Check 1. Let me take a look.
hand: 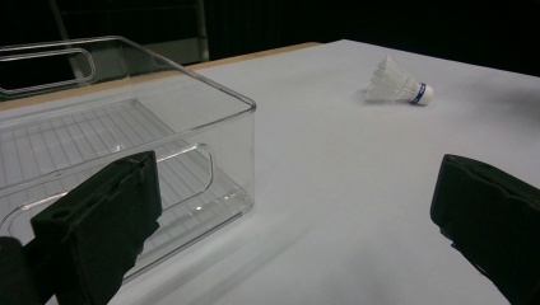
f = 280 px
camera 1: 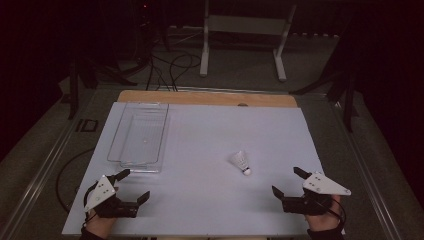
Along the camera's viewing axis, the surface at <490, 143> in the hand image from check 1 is 28.2 cm out.
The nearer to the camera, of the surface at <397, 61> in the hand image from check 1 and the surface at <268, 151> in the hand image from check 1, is the surface at <268, 151> in the hand image from check 1.
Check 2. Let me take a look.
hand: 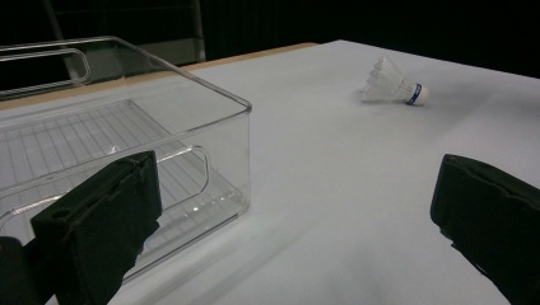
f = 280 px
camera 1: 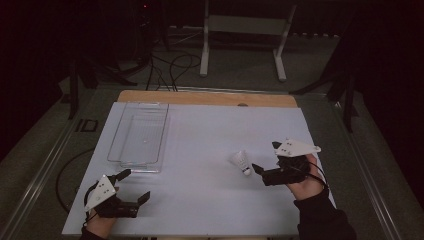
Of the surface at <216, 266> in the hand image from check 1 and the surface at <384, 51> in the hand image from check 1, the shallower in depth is the surface at <216, 266> in the hand image from check 1.
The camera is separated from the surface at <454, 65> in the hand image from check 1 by 53.4 cm.
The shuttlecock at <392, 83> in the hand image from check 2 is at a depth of 34.5 cm.
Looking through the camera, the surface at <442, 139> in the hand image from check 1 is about 29.0 cm away.
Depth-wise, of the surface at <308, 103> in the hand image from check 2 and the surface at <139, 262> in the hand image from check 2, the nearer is the surface at <139, 262> in the hand image from check 2.
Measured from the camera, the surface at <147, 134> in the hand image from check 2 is 28.2 cm away.
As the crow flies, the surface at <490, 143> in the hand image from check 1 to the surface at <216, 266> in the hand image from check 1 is 29.5 cm.
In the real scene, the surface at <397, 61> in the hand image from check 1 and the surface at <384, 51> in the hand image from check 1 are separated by 7.7 cm, point to point.
